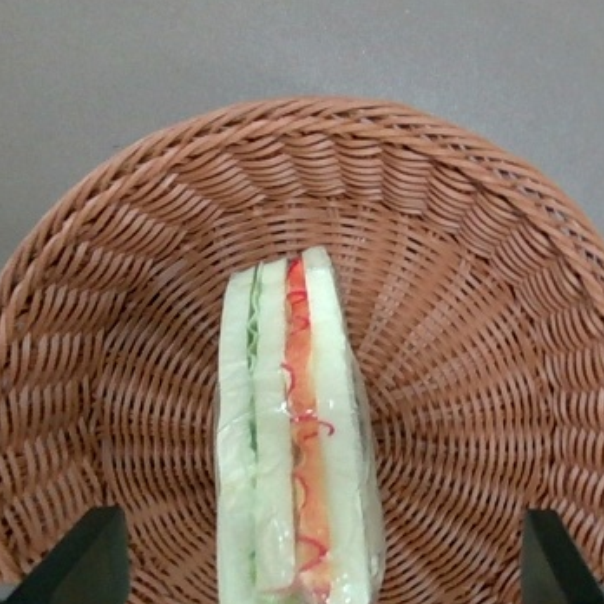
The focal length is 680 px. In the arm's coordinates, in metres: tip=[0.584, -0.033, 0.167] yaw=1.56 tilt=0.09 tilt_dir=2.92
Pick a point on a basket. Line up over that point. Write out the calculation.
Basket: pixel (514, 313)
Where the gripper would land: (339, 439)
Gap right in the image ≈ 0.080 m
Gap up in the image ≈ 0.035 m
Image right, in the arm's axes = (cos(yaw), sin(yaw)) = (cos(1.56), sin(1.56)) = (0.011, 1.000)
Image up, in the arm's axes = (-sin(yaw), cos(yaw)) = (-1.000, 0.011)
Move = gap right · image right + gap up · image up = 0.080 · (0.011, 1.000) + 0.035 · (-1.000, 0.011) = (-0.034, 0.080) m
New position = tip + move = (0.584, -0.033) + (-0.034, 0.080) = (0.550, 0.047) m
Distance to move = √((-0.034)² + 0.080²) = 0.087 m
Lined up before the move (within 0.02 m)? 0.087 ≥ 0.02, so no
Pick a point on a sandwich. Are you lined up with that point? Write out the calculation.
Sandwich: pixel (292, 452)
Where the gripper would land: (339, 439)
Gap right in the image ≈ -0.016 m
Gap up in the image ≈ -0.003 m
Image right, in the arm's axes = (cos(yaw), sin(yaw)) = (cos(1.56), sin(1.56)) = (0.011, 1.000)
Image up, in the arm's axes = (-sin(yaw), cos(yaw)) = (-1.000, 0.011)
Move = gap right · image right + gap up · image up = -0.016 · (0.011, 1.000) + (-0.003) · (-1.000, 0.011) = (0.003, -0.016) m
New position = tip + move = (0.584, -0.033) + (0.003, -0.016) = (0.587, -0.049) m
Distance to move = √(0.003² + (-0.016)²) = 0.016 m
Lined up (within 0.02 m)? 0.016 < 0.02, so yes
